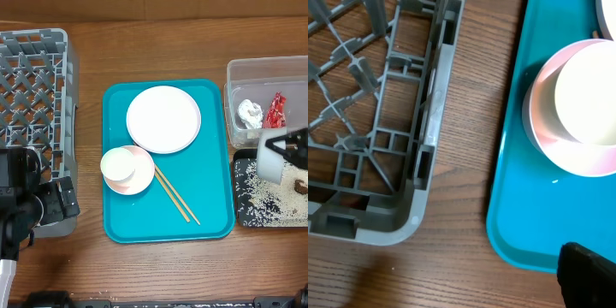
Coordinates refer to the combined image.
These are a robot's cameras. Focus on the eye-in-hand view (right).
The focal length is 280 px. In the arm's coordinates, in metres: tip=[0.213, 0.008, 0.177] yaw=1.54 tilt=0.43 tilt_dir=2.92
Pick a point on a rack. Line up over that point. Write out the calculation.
Rack: at (323, 128)
Going straight down, the gripper lands at: (413, 204)
Error right in the picture ~ -0.085 m
Error up in the picture ~ 0.052 m
Picture right, in the arm's axes = (cos(yaw), sin(yaw)) = (cos(1.54), sin(1.54)) = (0.031, 1.000)
Picture up, in the arm's axes = (-sin(yaw), cos(yaw)) = (-1.000, 0.031)
Move = error right * picture right + error up * picture up = -0.085 * (0.031, 1.000) + 0.052 * (-1.000, 0.031) = (-0.055, -0.083) m
Goal = tip + move = (0.213, 0.008) + (-0.055, -0.083) = (0.158, -0.075) m
Distance to move = sqrt((-0.055)**2 + (-0.083)**2) = 0.100 m
Lined up before the move (within 0.02 m)? 0.100 >= 0.02, so no
